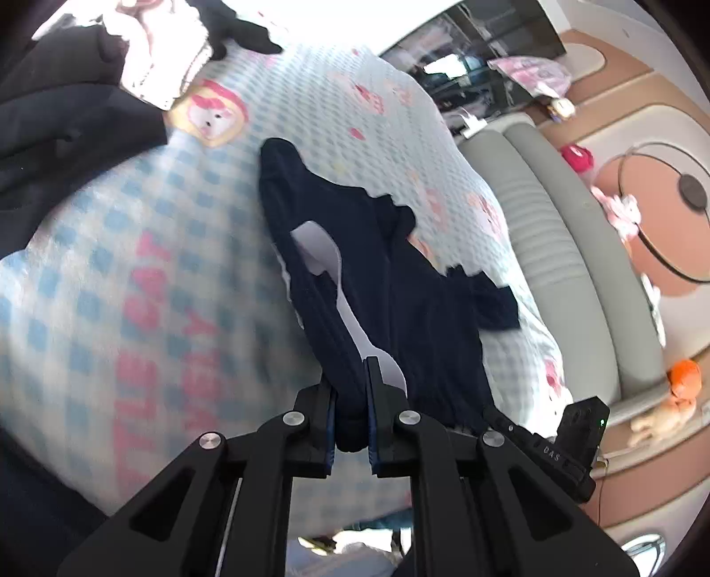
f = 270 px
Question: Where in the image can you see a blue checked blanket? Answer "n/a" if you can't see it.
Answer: column 133, row 266

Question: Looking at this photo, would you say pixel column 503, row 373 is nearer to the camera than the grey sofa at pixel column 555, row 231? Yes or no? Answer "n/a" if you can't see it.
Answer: yes

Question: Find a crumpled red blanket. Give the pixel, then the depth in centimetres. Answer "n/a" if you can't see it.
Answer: n/a

